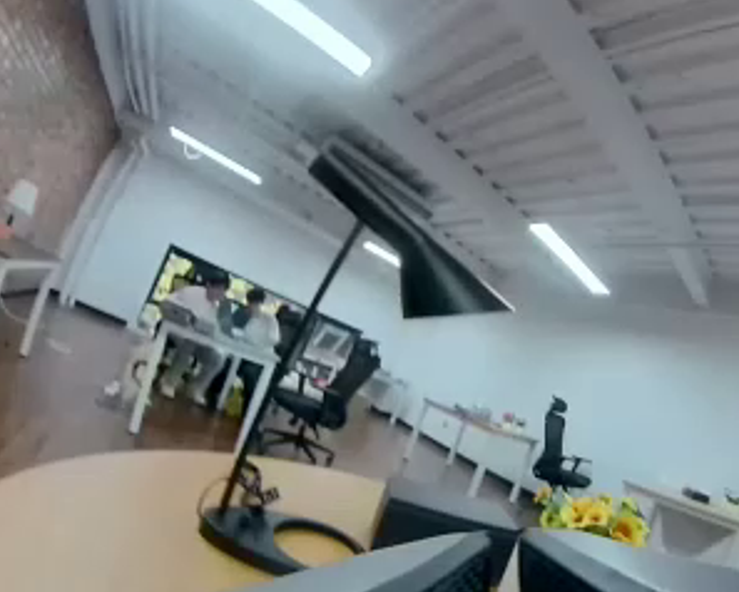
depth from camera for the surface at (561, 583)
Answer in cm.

6.5 centimetres

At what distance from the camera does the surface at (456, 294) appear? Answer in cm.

45.1 centimetres

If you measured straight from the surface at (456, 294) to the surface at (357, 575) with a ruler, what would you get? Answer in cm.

39.9 centimetres

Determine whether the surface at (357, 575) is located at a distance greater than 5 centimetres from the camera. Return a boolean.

True

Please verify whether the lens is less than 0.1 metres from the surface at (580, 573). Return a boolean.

True

